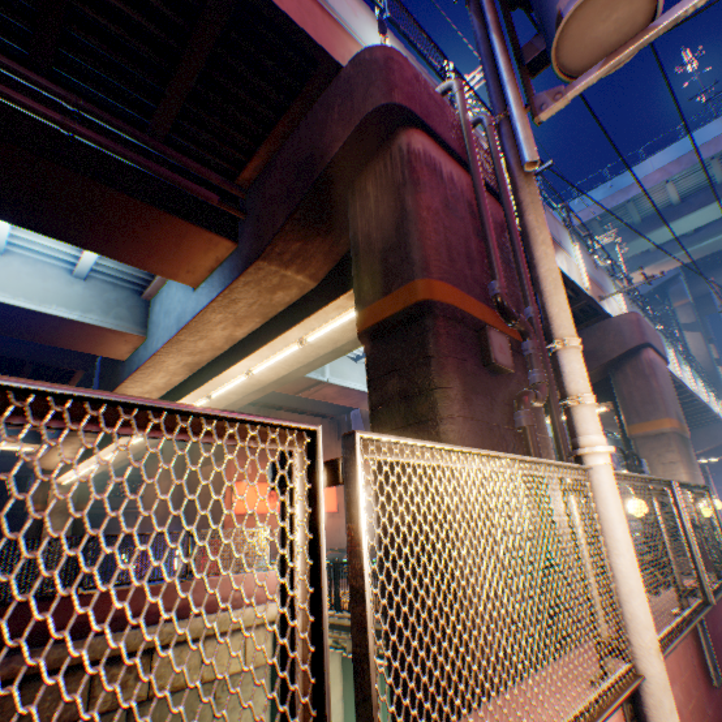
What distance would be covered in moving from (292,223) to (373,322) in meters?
2.85

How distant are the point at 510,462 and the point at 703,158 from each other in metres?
38.5

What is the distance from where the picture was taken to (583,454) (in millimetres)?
2724

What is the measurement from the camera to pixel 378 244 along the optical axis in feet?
20.9

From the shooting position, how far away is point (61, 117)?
6.81 meters

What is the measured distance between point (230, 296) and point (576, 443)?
7.96 metres

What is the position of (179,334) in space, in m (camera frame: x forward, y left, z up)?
(10.62, 4.58, 0.64)

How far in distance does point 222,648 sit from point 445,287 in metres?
10.8

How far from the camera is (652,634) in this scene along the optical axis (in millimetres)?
2299

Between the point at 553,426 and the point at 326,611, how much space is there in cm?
620

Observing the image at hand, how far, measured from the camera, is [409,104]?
6.63 m

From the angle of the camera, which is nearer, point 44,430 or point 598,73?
point 44,430

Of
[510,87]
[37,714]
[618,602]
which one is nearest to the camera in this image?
[37,714]

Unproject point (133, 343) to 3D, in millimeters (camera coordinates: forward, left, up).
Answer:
(12736, 6879, 496)

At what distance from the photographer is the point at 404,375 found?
554 centimetres

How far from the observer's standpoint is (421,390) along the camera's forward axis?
5.27 m

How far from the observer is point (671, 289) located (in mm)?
43254

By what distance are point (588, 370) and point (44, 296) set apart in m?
18.2

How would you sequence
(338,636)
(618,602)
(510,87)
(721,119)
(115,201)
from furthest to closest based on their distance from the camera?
(721,119) → (338,636) → (115,201) → (510,87) → (618,602)

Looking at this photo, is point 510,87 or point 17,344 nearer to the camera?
point 510,87

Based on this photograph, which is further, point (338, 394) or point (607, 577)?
point (338, 394)

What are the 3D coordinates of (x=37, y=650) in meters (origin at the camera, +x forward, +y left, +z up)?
(8.06, 6.43, -5.78)

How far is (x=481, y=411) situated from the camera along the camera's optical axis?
213 inches
